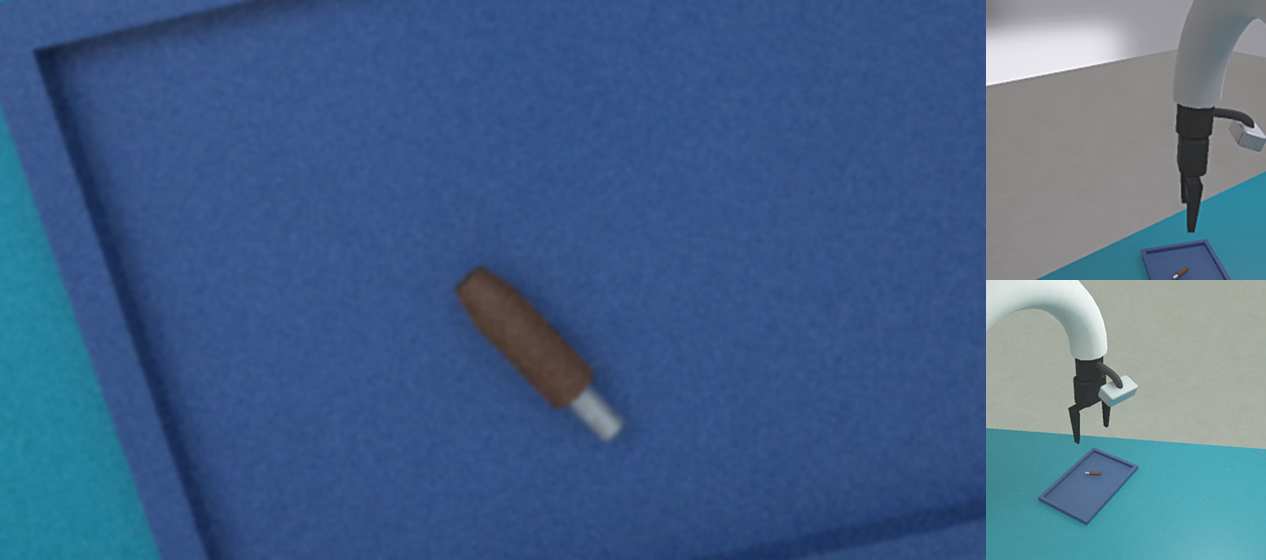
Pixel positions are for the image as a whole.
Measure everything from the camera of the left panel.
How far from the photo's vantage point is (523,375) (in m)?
0.261

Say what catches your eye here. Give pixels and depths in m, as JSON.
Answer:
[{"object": "plug", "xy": [536, 348], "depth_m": 0.258}, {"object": "tray", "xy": [725, 180], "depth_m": 0.258}]

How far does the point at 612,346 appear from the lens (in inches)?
10.53

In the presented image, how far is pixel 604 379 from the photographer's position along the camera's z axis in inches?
10.60

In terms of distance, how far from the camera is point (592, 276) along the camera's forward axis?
26.4 centimetres

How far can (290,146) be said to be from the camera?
0.259 m

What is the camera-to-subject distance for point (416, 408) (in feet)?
0.891
